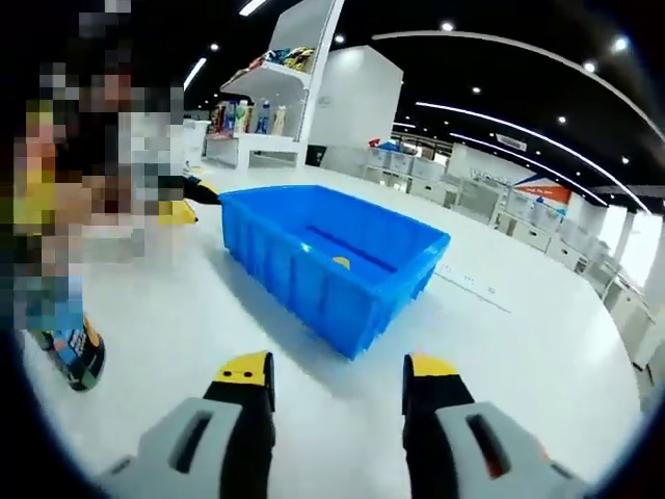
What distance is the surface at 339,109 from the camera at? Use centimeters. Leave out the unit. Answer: 242.0
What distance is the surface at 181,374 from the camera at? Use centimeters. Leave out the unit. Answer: 10.4
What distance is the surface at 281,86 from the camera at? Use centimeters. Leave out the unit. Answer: 93.5
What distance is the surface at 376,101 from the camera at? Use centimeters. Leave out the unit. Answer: 259.4
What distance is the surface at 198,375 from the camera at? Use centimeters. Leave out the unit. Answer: 10.9
